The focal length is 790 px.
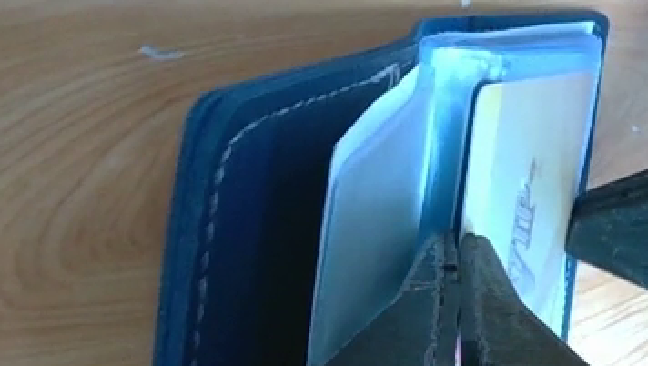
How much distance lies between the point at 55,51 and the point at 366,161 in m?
0.05

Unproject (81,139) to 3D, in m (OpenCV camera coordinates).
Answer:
(-0.037, -0.007, 0.130)

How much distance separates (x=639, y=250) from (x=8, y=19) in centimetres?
13.7

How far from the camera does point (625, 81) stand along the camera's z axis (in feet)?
0.69

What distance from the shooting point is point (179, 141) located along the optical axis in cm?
13.9

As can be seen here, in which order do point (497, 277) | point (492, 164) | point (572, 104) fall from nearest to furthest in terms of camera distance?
1. point (497, 277)
2. point (492, 164)
3. point (572, 104)

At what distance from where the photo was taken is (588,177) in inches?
8.32

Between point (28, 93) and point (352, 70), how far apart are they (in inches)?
1.95

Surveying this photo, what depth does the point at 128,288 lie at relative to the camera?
14.2 centimetres

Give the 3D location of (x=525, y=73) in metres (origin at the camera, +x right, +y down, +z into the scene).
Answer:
(0.042, -0.023, 0.159)

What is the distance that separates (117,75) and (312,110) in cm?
3.1

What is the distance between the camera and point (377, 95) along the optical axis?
13.6 centimetres

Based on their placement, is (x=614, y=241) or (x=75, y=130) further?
(x=614, y=241)

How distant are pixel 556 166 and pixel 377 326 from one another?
0.302 feet

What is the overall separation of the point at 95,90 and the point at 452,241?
63mm

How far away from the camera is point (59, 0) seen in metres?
0.12

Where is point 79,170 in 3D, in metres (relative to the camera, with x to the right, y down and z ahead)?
(-0.037, -0.002, 0.132)

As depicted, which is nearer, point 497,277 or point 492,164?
point 497,277

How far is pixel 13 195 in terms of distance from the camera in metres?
0.13

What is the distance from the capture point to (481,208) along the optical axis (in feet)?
0.51

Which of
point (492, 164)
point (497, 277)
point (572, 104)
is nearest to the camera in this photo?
point (497, 277)

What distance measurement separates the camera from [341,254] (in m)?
0.13

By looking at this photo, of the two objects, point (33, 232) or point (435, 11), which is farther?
point (435, 11)
